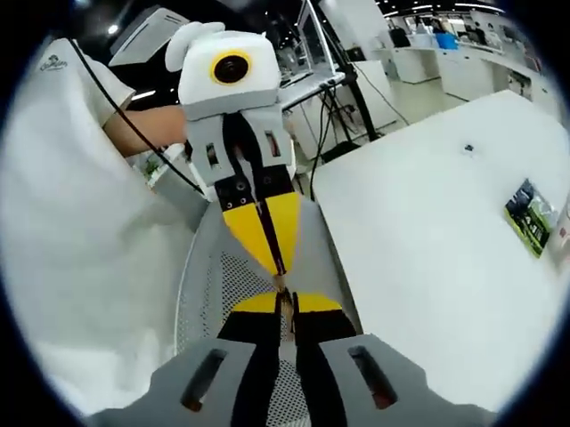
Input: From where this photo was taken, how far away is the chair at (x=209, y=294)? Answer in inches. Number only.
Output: 6.2
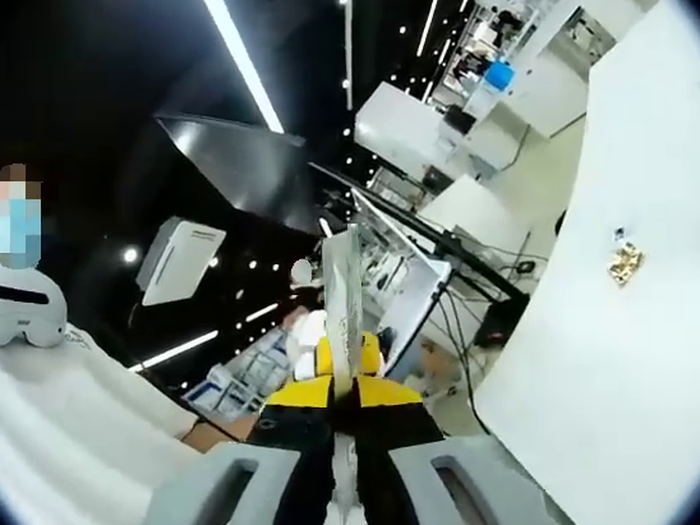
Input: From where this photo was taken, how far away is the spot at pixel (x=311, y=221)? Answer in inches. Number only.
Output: 31.9
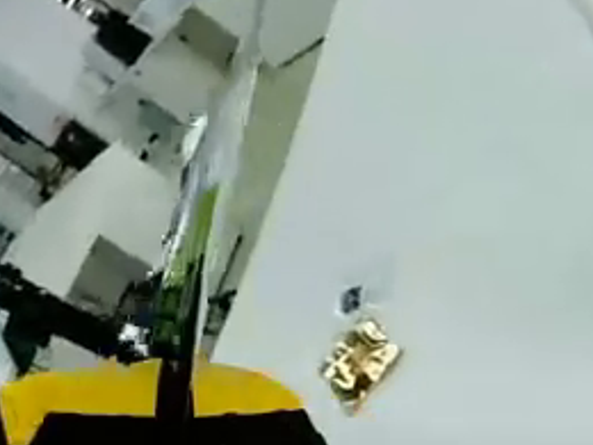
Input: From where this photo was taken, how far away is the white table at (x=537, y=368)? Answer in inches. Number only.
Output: 10.0
